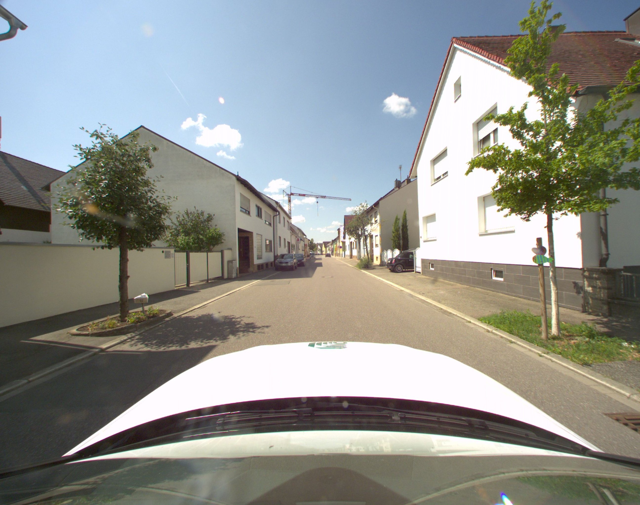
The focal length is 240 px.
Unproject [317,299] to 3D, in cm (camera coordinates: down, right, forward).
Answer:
(152, -21, 769)

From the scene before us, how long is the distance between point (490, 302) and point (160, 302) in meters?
9.98

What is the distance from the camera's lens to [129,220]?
16.9 feet

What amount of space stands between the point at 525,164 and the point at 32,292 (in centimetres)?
1044

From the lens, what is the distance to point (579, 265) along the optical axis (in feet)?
17.5

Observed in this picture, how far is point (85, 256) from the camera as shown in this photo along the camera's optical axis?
669cm

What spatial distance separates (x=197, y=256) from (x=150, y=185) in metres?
7.22

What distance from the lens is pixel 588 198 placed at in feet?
14.3

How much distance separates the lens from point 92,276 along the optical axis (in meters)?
6.88

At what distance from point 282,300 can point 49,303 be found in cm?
571

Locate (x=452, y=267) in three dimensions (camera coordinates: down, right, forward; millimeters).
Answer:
(723, 5687, 10644)

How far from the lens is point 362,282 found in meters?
11.8

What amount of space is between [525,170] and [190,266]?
41.7ft

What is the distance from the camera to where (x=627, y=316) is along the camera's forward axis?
4.58 meters

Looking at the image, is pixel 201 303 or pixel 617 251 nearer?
pixel 617 251

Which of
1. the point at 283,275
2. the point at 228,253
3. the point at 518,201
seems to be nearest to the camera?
the point at 518,201

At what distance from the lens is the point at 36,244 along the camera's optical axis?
5.56 meters

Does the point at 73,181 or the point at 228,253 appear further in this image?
the point at 228,253

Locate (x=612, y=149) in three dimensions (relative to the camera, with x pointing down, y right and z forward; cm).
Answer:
(-133, 381, 316)

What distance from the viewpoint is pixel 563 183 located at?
3933 mm

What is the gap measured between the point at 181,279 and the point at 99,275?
152 inches

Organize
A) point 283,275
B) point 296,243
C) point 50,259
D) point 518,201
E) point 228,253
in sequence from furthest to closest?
point 296,243 > point 283,275 > point 228,253 > point 50,259 > point 518,201

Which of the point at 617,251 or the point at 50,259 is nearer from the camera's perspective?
the point at 617,251
